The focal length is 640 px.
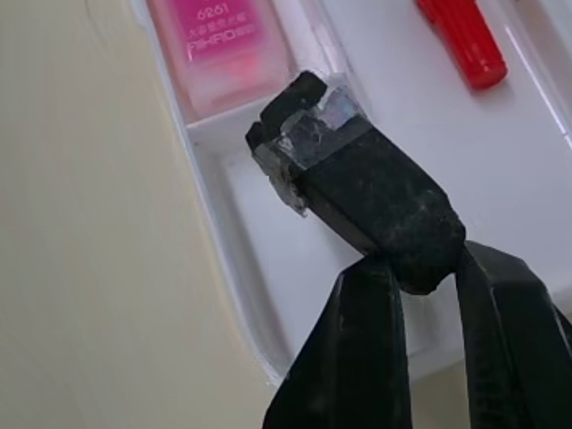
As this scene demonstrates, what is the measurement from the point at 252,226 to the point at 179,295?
21 millimetres

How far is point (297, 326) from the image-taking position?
0.134 meters

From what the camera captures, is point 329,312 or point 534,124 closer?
point 329,312

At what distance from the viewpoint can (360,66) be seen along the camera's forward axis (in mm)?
151

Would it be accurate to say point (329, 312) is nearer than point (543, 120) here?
Yes

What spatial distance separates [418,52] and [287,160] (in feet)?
0.225

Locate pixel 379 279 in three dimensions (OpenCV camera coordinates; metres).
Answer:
(0.013, 0.009, 0.085)

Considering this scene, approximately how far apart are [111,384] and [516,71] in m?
0.113

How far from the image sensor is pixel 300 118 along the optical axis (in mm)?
99

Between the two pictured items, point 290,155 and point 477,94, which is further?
point 477,94

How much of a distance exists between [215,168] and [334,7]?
1.99 inches

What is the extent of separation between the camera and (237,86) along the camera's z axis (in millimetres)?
143

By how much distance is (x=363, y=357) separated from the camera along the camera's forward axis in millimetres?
72

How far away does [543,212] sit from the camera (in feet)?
0.442

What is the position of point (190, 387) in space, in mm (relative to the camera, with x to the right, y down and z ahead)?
(-19, 35, 133)

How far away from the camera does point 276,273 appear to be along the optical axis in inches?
5.43

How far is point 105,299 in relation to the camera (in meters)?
0.140

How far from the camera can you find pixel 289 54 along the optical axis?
0.493ft

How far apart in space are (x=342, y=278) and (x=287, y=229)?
0.175 ft

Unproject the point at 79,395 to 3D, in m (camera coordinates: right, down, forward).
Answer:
(-0.041, 0.036, 0.134)

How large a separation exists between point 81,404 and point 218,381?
2.7cm
